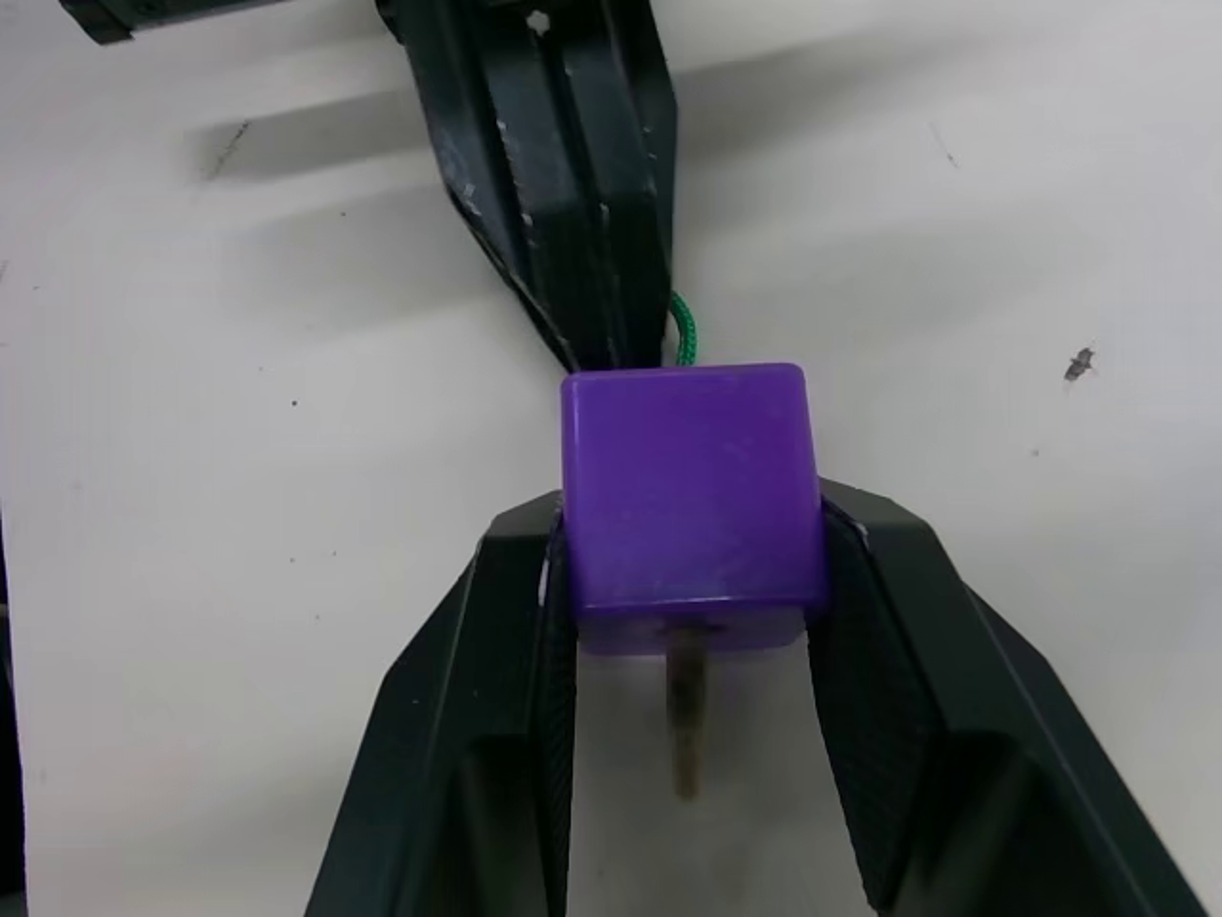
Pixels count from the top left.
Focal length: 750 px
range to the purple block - 0.08 m
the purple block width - 0.03 m
